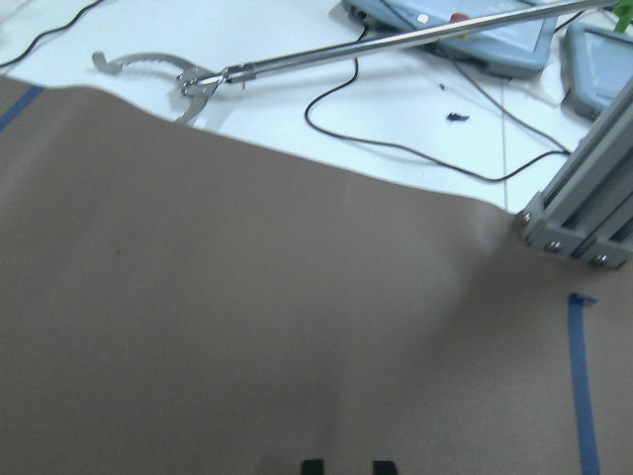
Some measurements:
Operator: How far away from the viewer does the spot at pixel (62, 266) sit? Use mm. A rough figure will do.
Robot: 259
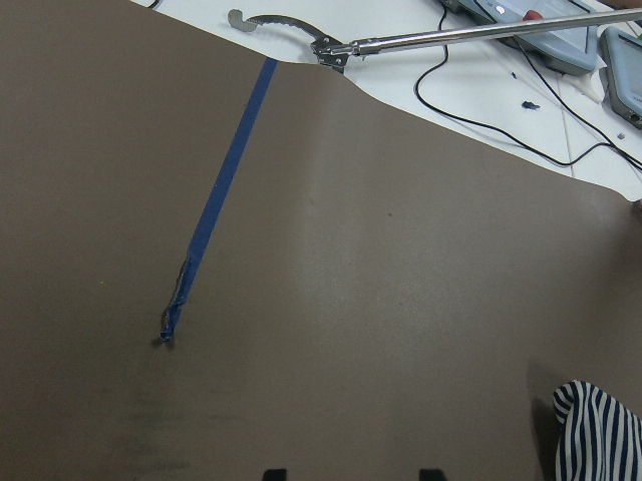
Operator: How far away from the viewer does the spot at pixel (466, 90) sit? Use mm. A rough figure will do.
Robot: 640
